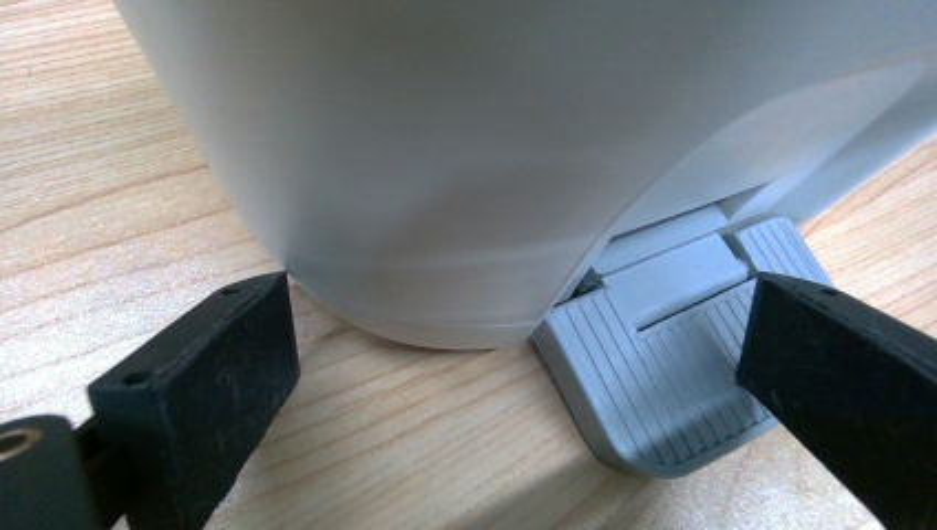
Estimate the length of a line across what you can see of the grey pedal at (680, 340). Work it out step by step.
True size ≈ 6.2 cm
Edge pixels: (567, 403), (818, 264)
Size in pixels = sqrt((818 - 567)^2 + (403 - 264)^2) = 287 px
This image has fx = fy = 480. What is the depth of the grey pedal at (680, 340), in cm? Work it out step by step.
Depth = focal length * true size / size in pixels = 480 * 6.2 / 287 = 10.4 cm
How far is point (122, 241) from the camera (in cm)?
10.6
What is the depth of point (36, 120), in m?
0.118
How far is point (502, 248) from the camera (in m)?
0.064
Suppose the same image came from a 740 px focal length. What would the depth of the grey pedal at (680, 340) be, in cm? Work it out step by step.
Depth = focal length * true size / size in pixels = 740 * 6.2 / 287 = 16.0 cm
